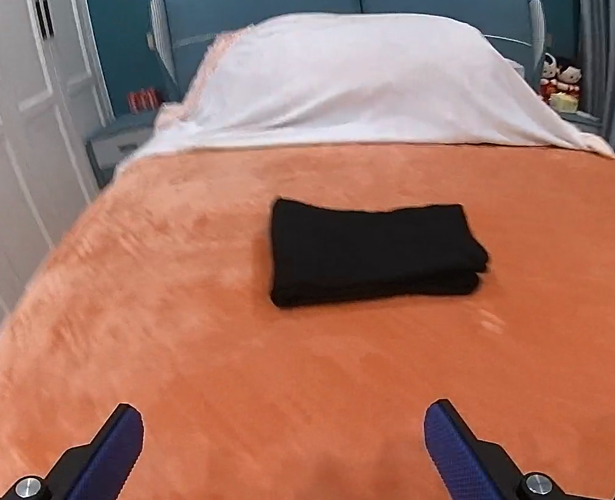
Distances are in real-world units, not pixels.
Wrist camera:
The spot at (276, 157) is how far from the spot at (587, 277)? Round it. Around 0.77 m, point to point.
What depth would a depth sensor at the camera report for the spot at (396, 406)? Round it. Roughly 0.38 m.
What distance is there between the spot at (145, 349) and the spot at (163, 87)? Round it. I'd say 1.74 m.
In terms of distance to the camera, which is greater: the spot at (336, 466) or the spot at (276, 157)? Probably the spot at (276, 157).
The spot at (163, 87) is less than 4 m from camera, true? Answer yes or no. Yes
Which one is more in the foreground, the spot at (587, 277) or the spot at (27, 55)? The closer one is the spot at (587, 277).
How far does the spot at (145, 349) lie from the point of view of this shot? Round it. Somewhere near 0.47 m.
